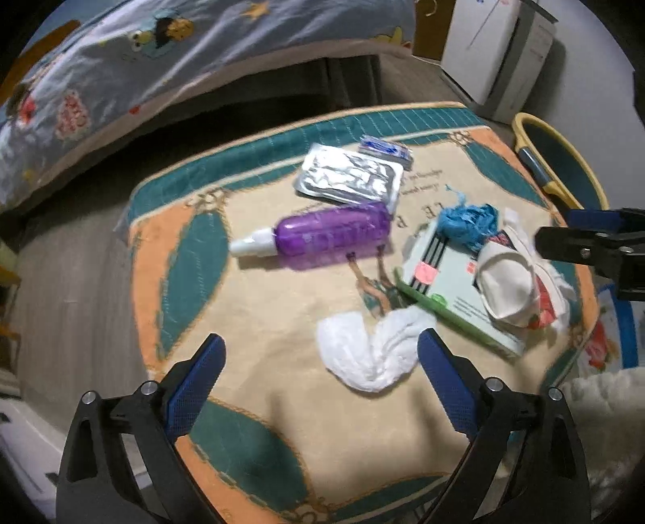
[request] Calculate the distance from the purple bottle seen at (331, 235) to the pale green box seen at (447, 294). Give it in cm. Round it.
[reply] 10
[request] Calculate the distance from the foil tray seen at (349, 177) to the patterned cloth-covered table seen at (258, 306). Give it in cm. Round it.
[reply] 14
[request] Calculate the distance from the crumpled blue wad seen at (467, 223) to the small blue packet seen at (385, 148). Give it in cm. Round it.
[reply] 12
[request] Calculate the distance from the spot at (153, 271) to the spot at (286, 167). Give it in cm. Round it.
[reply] 17
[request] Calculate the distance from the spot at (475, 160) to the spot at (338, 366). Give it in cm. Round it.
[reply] 29
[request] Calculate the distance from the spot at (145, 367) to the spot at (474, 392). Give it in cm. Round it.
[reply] 23
